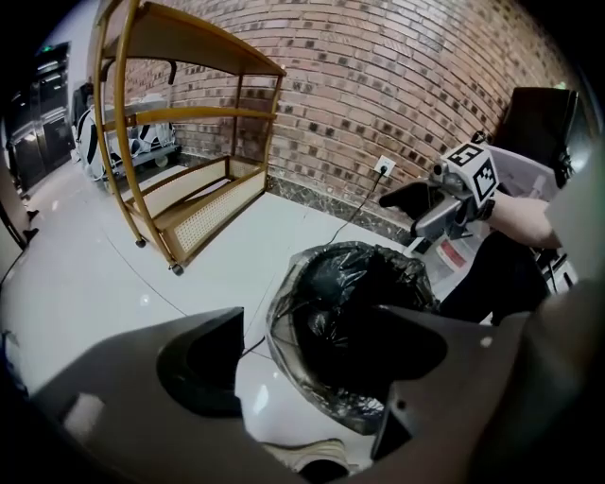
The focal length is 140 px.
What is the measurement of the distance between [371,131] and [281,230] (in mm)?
658

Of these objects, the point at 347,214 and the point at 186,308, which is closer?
the point at 186,308

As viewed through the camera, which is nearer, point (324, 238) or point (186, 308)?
point (186, 308)

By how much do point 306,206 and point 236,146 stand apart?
1.949 ft

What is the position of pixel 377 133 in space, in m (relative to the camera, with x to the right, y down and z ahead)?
(0.345, -0.516, 0.558)

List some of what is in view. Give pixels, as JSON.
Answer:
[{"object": "wastebasket", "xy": [326, 402]}]

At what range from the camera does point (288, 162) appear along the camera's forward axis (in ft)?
2.493

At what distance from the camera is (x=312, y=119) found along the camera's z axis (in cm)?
59.0

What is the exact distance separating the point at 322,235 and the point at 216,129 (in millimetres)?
955

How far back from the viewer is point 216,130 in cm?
69.9

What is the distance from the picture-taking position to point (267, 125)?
61.0 cm

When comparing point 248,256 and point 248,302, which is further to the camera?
point 248,256

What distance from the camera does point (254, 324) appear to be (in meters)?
0.363

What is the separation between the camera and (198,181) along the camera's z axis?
0.620m

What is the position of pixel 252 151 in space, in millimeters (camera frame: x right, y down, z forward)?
(-325, -534, 756)

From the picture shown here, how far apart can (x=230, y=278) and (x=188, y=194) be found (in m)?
0.513

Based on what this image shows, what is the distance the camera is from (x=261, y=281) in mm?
466

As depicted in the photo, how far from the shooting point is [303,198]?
0.870 meters
